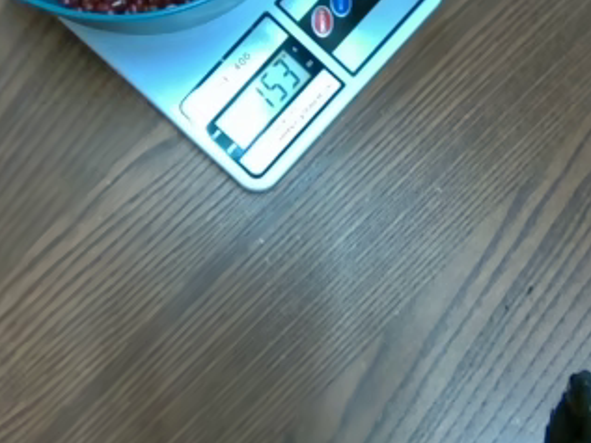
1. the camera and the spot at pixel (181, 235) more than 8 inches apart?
yes
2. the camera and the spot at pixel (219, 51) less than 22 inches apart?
yes
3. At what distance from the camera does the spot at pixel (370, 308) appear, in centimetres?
About 32.3 centimetres.
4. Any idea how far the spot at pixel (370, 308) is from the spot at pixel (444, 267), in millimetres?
Approximately 45 millimetres.
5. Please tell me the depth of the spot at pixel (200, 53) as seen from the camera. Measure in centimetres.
The spot at pixel (200, 53) sits about 30.6 centimetres away.
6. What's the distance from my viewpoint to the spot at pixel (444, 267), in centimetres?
It's about 32.5 centimetres away.
